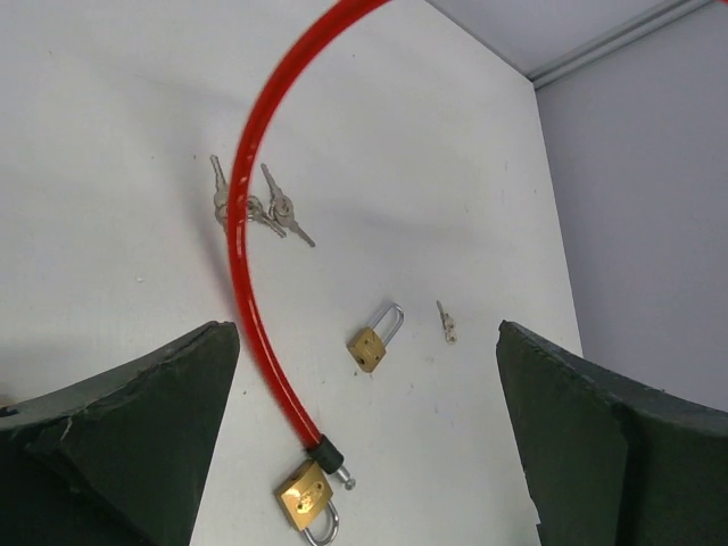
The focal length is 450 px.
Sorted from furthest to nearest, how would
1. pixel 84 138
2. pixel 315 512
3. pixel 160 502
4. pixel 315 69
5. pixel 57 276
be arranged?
1. pixel 315 69
2. pixel 315 512
3. pixel 84 138
4. pixel 57 276
5. pixel 160 502

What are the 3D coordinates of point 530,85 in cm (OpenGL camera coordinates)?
(29.8, 34.3, -79.2)

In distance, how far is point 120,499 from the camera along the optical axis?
3.22 inches

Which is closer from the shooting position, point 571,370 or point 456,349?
point 571,370

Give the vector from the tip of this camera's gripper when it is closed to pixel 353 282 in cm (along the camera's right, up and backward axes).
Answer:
(-1.0, 1.3, -24.7)

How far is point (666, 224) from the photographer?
2.226 ft

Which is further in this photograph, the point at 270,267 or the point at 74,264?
the point at 270,267

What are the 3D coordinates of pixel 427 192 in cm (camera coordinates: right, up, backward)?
(7.0, 9.5, -50.1)

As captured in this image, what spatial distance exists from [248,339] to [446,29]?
20.71 inches

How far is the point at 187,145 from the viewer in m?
0.31

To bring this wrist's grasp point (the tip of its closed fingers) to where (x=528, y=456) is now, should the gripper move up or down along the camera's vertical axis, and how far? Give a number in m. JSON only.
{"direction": "down", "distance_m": 0.030}

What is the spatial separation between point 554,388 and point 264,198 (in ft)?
0.94

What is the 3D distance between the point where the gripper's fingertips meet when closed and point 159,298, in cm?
18.1

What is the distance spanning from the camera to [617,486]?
7.6 cm

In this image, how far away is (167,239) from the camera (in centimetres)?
28.8

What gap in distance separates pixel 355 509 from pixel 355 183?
281 millimetres

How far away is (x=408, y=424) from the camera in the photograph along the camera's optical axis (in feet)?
1.34

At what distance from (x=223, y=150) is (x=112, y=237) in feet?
0.35

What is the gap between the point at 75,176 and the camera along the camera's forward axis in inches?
10.14

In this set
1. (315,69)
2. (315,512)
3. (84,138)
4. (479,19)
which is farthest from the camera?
(479,19)

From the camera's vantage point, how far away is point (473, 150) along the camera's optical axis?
1.959 feet

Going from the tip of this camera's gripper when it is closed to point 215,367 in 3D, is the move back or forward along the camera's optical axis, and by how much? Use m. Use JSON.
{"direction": "back", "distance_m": 0.019}

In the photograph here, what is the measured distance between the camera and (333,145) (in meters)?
0.41

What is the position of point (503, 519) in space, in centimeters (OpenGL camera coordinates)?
(15.1, -26.3, -48.1)

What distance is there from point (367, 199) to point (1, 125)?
27.7cm

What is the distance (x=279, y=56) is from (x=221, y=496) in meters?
0.35

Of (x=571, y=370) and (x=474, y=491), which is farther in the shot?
(x=474, y=491)
